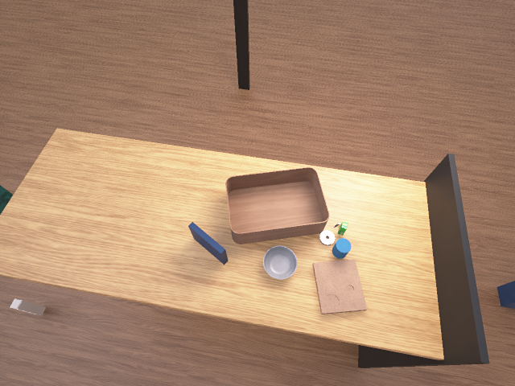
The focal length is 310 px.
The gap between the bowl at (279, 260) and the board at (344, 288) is 2.2 inches.
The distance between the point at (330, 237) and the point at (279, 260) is 7.8 inches.
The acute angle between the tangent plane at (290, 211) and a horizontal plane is 0 deg.
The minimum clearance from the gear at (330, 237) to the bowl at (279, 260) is 4.4 inches.
